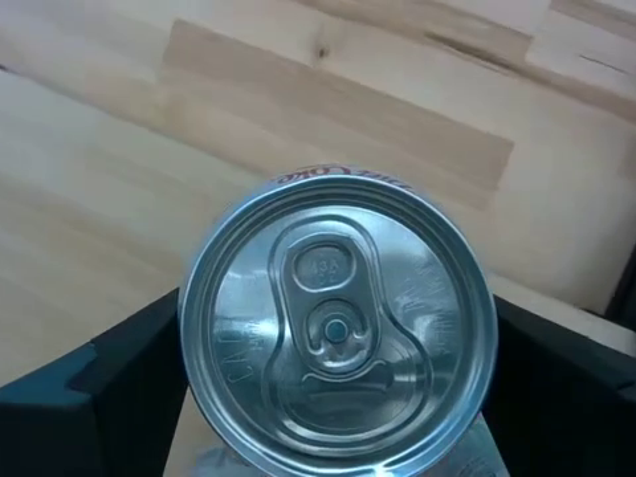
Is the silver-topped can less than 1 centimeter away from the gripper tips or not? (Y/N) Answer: N.
